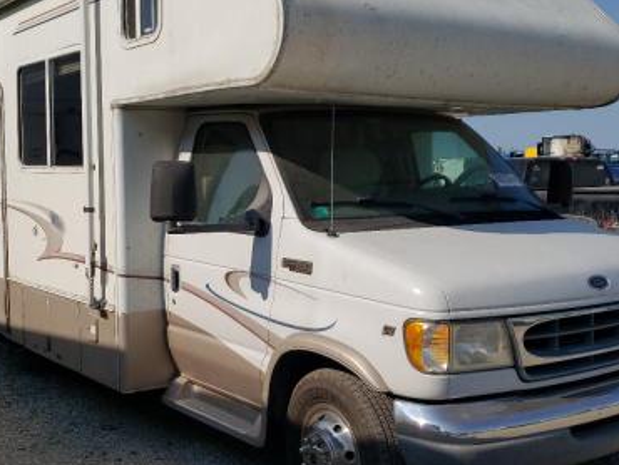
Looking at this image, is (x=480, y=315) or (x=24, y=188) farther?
(x=24, y=188)

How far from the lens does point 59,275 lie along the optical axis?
19.3 ft

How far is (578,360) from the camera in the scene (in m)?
4.00

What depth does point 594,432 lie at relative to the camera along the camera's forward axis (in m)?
3.94

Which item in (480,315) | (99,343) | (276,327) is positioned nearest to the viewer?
(480,315)

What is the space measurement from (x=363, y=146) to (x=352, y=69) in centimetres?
77

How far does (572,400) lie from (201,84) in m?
2.40

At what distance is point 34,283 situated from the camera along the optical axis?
6.25 meters

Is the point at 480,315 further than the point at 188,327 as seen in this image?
No

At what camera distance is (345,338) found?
155 inches

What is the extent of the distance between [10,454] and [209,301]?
1.68 m

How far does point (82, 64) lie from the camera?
17.6 ft

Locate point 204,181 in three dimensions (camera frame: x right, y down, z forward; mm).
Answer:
(-635, -310, 4982)

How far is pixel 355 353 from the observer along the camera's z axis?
3.88 meters

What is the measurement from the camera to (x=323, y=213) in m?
4.34

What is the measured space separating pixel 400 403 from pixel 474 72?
1.88m

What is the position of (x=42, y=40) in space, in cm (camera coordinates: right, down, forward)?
(-196, -140, 595)

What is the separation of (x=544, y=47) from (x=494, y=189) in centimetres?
89

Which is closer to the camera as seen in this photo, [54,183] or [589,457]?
[589,457]

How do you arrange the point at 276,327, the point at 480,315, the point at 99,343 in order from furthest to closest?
the point at 99,343, the point at 276,327, the point at 480,315

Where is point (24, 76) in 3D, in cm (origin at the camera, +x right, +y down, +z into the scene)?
(-220, -121, 627)

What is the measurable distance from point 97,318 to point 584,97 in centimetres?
341

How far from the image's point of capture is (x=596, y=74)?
5.12m
